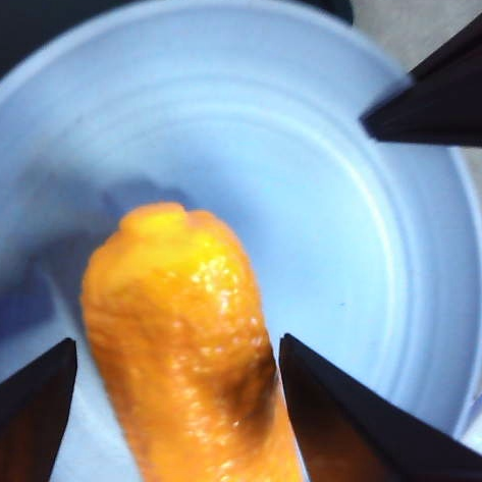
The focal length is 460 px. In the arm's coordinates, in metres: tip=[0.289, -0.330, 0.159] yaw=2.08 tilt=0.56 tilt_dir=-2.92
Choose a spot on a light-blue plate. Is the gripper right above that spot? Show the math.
Light-blue plate: at (327, 196)
Spot straight below the gripper: (183, 349)
Error right in the picture: about 0.068 m
Error up in the picture: about 0.057 m
Picture right, in the arm's axes = (cos(yaw), sin(yaw)) = (cos(2.08), sin(2.08)) = (-0.487, 0.873)
Picture up, in the arm's axes = (-sin(yaw), cos(yaw)) = (-0.873, -0.487)
Move = error right * picture right + error up * picture up = 0.068 * (-0.487, 0.873) + 0.057 * (-0.873, -0.487) = (-0.083, 0.032) m
Target = tip + move = (0.289, -0.330) + (-0.083, 0.032) = (0.206, -0.298) m
Distance to move = sqrt((-0.083)^2 + 0.032^2) = 0.089 m
Lined up (within 0.02 m)? 0.089 >= 0.02, so no
